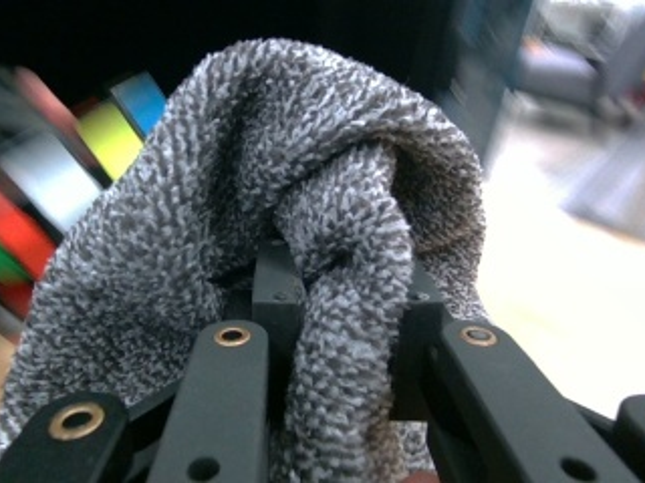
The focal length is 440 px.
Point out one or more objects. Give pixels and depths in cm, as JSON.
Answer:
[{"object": "grey cloth", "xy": [271, 202], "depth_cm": 9.2}]

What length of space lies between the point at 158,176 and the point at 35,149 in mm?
103

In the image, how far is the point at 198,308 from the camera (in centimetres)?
9.4

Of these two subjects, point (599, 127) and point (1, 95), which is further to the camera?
point (599, 127)

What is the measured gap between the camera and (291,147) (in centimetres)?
8.6

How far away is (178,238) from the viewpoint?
0.090 metres

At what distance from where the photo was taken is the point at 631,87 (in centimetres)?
288.3

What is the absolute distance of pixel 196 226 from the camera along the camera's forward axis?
92 mm

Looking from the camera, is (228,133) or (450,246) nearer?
(228,133)

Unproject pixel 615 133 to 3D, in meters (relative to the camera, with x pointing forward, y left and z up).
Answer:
(3.032, -1.943, 0.717)

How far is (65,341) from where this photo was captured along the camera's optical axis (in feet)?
0.298

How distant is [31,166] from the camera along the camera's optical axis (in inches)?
6.10

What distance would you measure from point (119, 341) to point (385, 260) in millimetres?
61

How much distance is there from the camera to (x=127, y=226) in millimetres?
89

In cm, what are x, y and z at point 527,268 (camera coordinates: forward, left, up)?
(38.0, -17.2, -2.3)

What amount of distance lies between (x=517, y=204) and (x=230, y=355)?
48.0cm

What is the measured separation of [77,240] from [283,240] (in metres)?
0.046

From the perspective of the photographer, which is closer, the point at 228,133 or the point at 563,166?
the point at 228,133
